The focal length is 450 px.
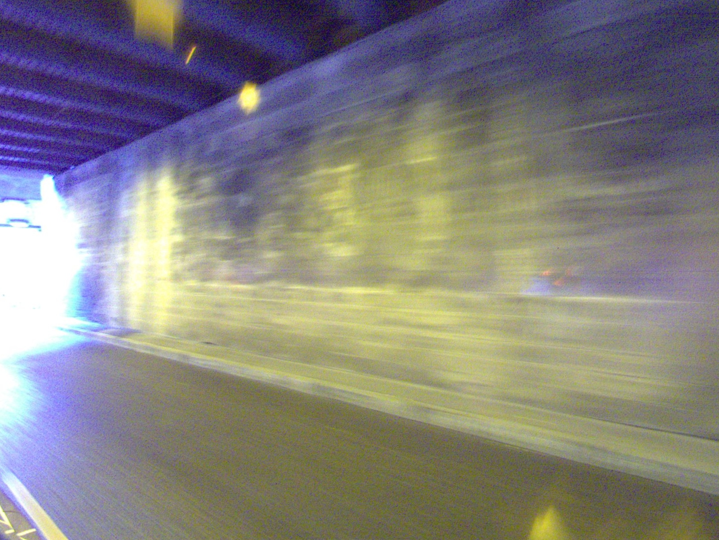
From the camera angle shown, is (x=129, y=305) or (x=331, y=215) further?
(x=129, y=305)

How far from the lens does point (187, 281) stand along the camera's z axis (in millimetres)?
8631

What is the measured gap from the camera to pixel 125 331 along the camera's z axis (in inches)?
411

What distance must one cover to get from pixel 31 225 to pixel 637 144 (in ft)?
99.7

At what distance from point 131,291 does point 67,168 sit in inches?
236

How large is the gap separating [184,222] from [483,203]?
20.6ft

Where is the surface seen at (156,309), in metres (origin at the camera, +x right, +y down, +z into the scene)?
(-4.27, 0.81, 9.43)

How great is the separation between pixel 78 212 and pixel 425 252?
39.1ft

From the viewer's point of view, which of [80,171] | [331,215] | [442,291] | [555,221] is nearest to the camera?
[555,221]

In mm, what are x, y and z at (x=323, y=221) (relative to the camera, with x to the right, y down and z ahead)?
(-513, -656, 6307)

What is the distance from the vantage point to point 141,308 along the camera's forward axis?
32.8 ft

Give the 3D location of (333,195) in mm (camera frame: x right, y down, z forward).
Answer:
(-359, -1000, 6190)

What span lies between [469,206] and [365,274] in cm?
162

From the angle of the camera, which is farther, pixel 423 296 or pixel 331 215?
pixel 331 215

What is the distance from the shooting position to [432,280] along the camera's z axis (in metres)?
5.12

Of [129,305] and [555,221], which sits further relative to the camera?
[129,305]

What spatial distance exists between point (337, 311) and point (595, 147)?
11.5ft

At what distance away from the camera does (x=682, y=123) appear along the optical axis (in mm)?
3704

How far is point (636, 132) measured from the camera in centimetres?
388

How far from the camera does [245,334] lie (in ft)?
24.2

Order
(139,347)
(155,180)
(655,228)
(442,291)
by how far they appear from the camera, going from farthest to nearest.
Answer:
(155,180) > (139,347) > (442,291) > (655,228)

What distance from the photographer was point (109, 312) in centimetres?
1121

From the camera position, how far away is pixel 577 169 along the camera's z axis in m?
4.20
